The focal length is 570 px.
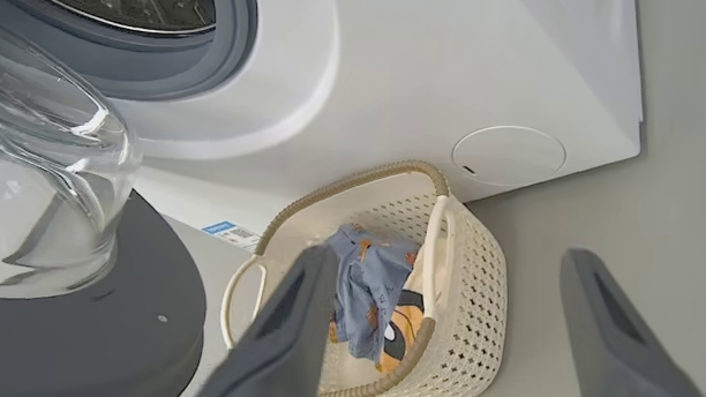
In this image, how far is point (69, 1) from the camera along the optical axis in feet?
1.989

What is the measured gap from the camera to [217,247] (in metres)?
1.040

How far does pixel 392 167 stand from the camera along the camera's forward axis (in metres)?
0.566

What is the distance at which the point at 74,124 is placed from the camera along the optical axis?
45.0cm

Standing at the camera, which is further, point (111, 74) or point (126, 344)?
point (111, 74)

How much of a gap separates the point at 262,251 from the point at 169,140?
0.157 metres

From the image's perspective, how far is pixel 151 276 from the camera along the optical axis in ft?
1.620

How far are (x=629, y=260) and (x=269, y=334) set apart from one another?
46.9cm

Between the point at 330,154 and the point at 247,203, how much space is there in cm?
18.3

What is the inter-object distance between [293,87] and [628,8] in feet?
1.187

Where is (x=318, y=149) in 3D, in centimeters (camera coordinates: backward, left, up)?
(-58.0, 3.3, 4.9)

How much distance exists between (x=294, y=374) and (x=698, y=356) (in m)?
0.428

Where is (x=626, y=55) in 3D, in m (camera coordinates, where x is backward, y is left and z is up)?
(-0.523, -0.264, 0.138)

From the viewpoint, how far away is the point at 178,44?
0.583 meters

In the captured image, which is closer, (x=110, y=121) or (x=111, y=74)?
(x=110, y=121)

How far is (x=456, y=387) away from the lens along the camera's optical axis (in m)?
0.481

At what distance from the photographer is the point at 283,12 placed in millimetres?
441

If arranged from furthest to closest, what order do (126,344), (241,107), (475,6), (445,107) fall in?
(241,107) > (445,107) > (126,344) > (475,6)

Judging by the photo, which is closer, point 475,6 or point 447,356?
point 475,6

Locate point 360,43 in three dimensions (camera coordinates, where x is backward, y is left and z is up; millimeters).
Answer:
(-430, -5, 117)

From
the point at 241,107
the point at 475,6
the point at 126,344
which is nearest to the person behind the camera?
the point at 475,6

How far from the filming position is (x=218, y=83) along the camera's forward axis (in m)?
0.542

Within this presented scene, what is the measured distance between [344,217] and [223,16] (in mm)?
274
